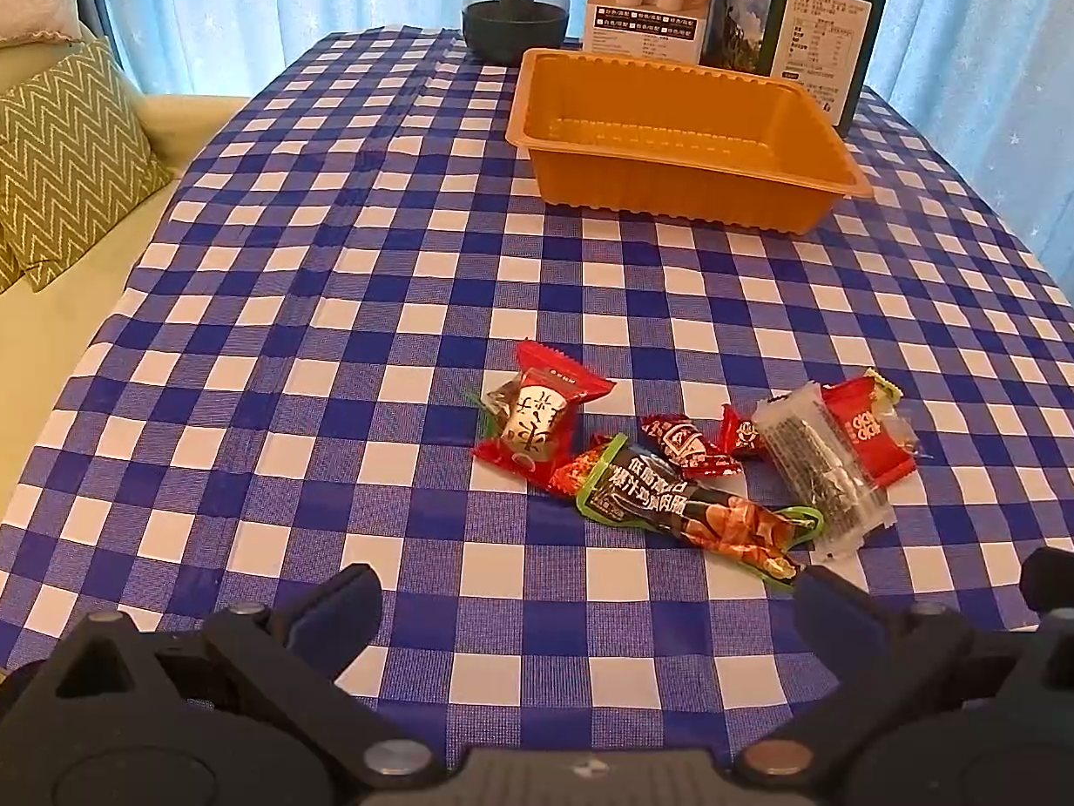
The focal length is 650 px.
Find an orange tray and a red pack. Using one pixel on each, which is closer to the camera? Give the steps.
Orange tray: pixel (739, 138), depth ≈ 59.2 cm
Red pack: pixel (530, 414), depth ≈ 30.6 cm
Compare the depths: 30.6 < 59.2
Closer: red pack
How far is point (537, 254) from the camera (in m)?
0.443
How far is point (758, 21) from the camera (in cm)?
56.0
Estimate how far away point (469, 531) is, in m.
0.299
